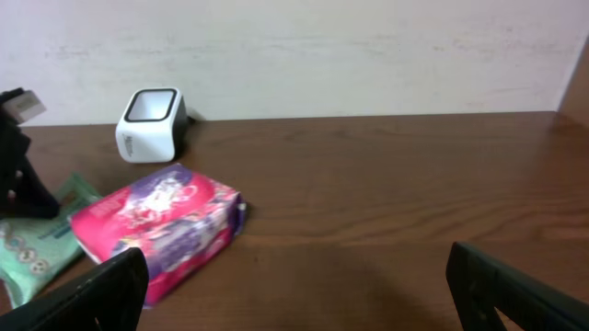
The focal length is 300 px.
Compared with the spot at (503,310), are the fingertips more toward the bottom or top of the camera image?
Top.

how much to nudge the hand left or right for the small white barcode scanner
21.1 cm left.

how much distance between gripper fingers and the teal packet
29.5 cm.

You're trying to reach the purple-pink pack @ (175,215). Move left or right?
Left.

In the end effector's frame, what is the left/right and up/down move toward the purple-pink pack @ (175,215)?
11.2 cm left, then 9.1 cm down.

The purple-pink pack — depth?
28.4 cm.

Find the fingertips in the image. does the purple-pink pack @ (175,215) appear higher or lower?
Higher.

